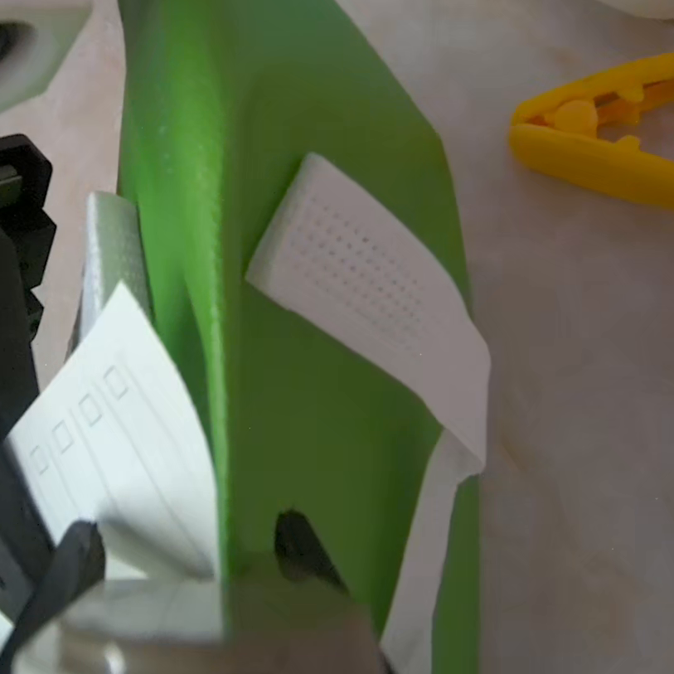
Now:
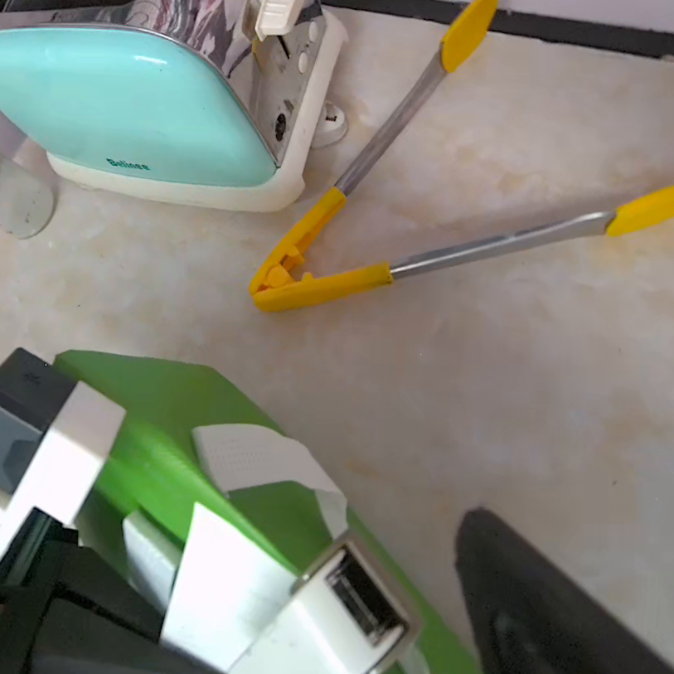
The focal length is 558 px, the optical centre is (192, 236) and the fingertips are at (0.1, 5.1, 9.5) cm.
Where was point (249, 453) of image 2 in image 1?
[374, 283]
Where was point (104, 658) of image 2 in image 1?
out of view
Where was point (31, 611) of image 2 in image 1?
out of view
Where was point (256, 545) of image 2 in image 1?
[200, 413]
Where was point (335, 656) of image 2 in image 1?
out of view
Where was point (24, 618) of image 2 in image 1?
out of view
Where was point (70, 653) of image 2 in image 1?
out of view
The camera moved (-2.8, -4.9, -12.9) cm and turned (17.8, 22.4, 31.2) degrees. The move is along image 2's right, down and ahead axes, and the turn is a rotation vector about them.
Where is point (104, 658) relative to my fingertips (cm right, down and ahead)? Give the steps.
In image 1: out of view, so can't triangulate
Estimated depth ≈ 18.6 cm
Right of the camera ≈ -2.9 cm
Down from the camera ≈ 13.1 cm
From the fingertips = (right, down, depth) − fingertips = (-2.9, 13.1, 18.6) − (0.1, 5.1, 9.5) = (-3.0, 8.0, 9.1) cm
Would the fingertips close on that exact spot? no
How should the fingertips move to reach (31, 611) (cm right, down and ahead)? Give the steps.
In image 1: out of view, so can't triangulate
Estimated depth ≈ 19.6 cm
Right of the camera ≈ -5.7 cm
Down from the camera ≈ 12.3 cm
From the fingertips = (right, down, depth) − fingertips = (-5.7, 12.3, 19.6) − (0.1, 5.1, 9.5) = (-5.8, 7.2, 10.1) cm
Would the fingertips close on that exact spot? no
